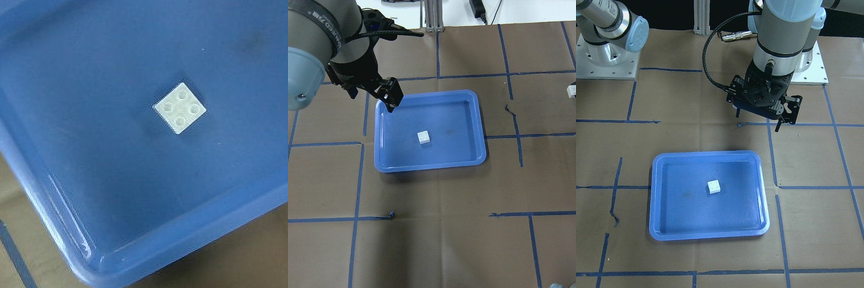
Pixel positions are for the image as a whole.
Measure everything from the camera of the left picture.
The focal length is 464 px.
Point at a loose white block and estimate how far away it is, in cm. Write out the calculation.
Position in the image: (178, 108)
Edges: (168, 94), (192, 123)
Size in the image = √((192 - 168)² + (123 - 94)²) = 38 px
Actual size ≈ 3.3 cm
Distance = focal length · actual size / size in the image = 464 · 3.3 / 38 = 40.3 cm
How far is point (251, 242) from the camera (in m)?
0.431
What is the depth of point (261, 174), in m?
0.421
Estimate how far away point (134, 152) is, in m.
0.421
